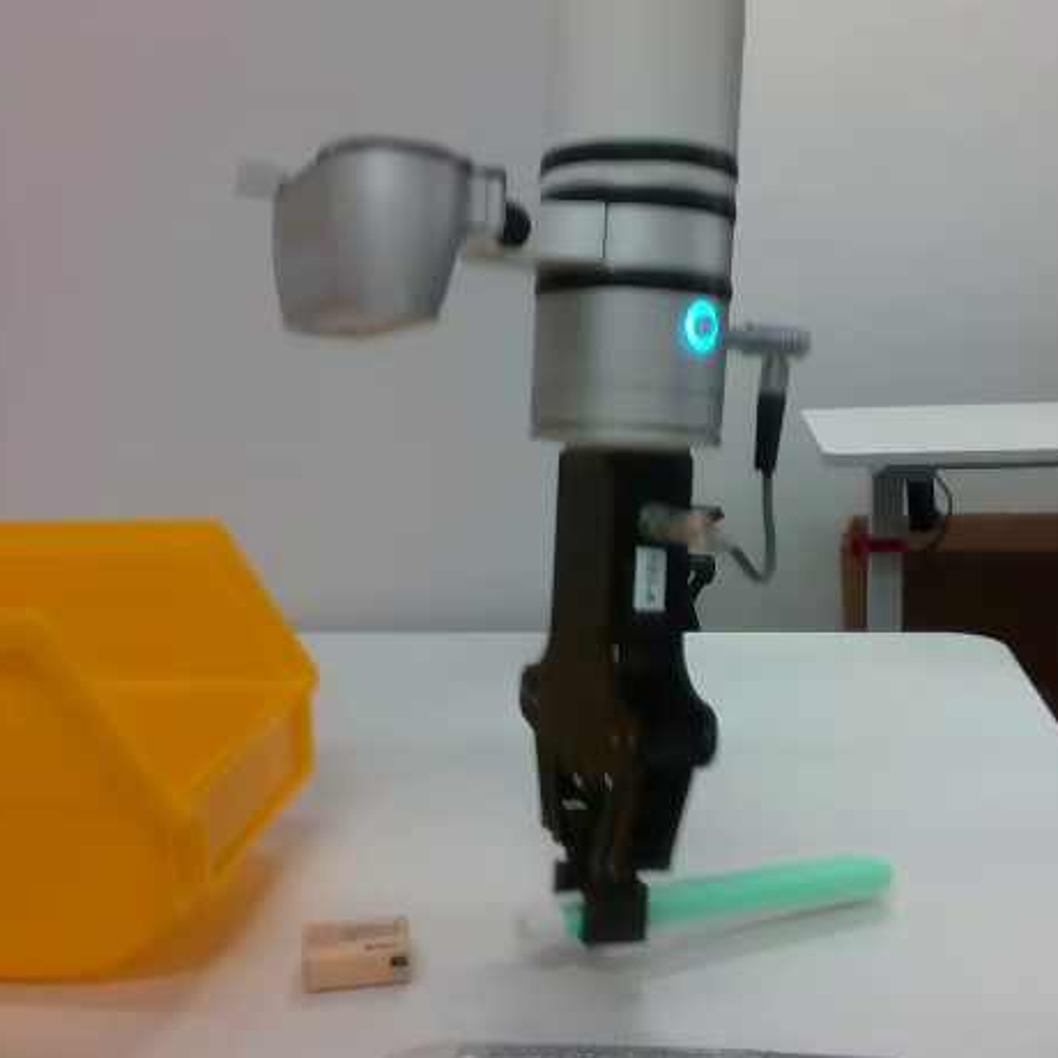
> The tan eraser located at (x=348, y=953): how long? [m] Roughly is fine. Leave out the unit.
0.03
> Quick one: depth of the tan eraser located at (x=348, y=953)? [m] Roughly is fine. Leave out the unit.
0.42
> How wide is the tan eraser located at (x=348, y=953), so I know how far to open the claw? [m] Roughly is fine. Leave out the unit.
0.02
